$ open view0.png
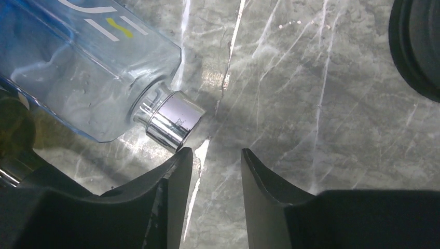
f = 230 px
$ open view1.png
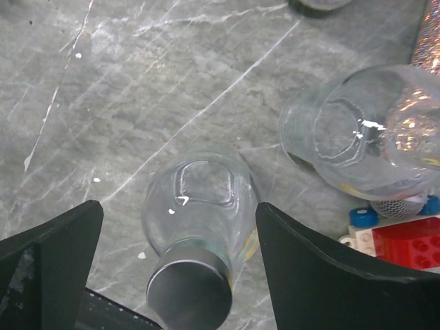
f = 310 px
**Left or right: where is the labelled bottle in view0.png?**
left

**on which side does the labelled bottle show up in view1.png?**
right

